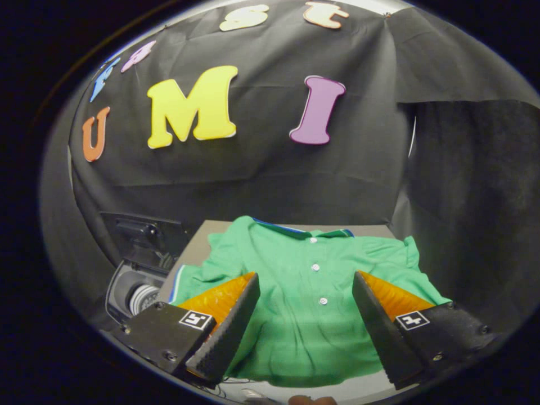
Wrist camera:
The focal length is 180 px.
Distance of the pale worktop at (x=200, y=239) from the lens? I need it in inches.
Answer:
Close to 11.3 in.
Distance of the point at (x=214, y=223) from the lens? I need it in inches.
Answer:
Close to 13.5 in.
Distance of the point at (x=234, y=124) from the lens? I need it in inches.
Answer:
Close to 20.8 in.
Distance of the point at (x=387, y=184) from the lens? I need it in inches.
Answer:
Close to 21.7 in.
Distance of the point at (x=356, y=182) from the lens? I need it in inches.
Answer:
Close to 22.8 in.
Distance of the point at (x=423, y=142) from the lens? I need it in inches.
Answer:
Close to 16.1 in.
